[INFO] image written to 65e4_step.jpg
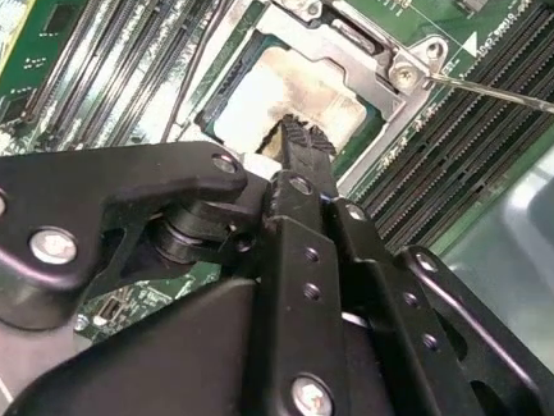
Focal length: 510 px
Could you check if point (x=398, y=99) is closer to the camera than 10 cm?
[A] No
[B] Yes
[A] No

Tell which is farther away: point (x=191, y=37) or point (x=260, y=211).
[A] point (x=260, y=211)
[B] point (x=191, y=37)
[B] point (x=191, y=37)

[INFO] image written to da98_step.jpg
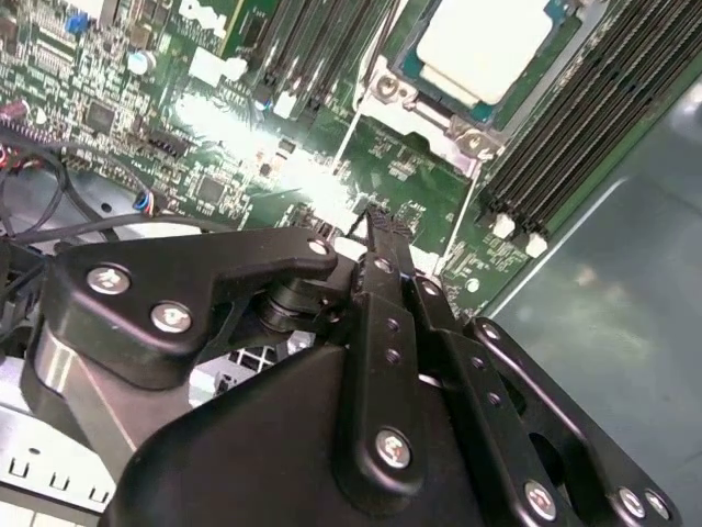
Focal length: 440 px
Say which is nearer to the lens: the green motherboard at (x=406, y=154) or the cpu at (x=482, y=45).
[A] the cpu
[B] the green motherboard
[A] the cpu

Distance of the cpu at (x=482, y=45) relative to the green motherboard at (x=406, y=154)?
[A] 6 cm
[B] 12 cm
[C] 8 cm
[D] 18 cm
[A] 6 cm

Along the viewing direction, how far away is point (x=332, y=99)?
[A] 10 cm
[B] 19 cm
[B] 19 cm

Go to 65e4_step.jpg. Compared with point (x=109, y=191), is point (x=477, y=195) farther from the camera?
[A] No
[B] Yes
[B] Yes

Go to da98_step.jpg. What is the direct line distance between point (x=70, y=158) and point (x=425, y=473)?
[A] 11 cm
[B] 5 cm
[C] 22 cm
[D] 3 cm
[C] 22 cm

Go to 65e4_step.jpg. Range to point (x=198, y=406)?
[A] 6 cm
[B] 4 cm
[A] 6 cm

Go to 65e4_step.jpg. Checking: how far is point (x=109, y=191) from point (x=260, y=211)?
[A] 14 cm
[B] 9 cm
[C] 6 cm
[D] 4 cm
[D] 4 cm

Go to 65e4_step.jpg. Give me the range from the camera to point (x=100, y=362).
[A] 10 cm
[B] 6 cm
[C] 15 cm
[B] 6 cm

